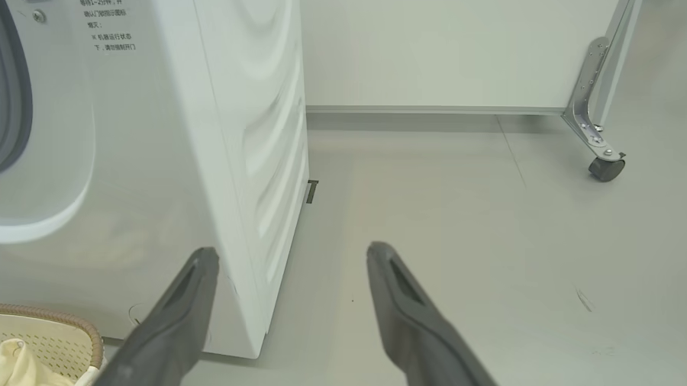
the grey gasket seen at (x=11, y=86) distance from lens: 10.3 in
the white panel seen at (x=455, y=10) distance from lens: 31.7 in
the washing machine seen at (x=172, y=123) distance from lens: 10.0 in
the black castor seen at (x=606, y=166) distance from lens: 31.8 in
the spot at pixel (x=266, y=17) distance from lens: 15.9 in
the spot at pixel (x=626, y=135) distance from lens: 38.0 in
